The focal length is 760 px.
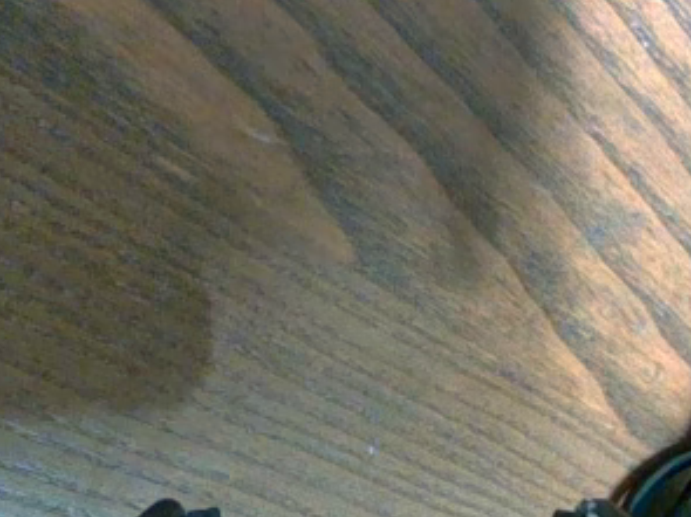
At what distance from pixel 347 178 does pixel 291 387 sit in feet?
0.112

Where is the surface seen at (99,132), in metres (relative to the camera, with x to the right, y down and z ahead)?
(-0.032, -0.016, 0.101)

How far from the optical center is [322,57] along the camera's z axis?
0.112 meters

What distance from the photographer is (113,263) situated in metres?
0.106

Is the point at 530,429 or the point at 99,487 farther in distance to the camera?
the point at 530,429

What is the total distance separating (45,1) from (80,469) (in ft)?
0.208

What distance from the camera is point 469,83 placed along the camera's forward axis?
0.404 ft

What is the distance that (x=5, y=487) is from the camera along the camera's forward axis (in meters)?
0.106

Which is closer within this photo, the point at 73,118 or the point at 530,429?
the point at 73,118

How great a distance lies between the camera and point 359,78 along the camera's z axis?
4.53 inches

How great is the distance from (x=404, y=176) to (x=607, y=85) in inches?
1.75

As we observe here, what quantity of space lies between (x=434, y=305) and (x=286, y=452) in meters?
0.035

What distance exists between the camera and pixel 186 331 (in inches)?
4.41

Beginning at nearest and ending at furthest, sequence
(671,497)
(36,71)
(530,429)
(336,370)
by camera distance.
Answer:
1. (36,71)
2. (336,370)
3. (530,429)
4. (671,497)

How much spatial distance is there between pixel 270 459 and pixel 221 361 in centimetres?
2.0

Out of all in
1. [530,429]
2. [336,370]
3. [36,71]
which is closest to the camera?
[36,71]

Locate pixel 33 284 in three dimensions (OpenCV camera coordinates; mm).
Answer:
(-41, 3, 102)

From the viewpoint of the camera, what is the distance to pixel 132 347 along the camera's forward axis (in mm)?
109

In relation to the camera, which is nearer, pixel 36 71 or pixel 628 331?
pixel 36 71

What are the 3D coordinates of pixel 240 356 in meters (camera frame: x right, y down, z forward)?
(-0.016, 0.015, 0.117)

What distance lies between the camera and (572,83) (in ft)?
0.434

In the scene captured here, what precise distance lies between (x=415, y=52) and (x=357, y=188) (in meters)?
0.023

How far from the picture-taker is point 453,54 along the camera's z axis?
12.1cm
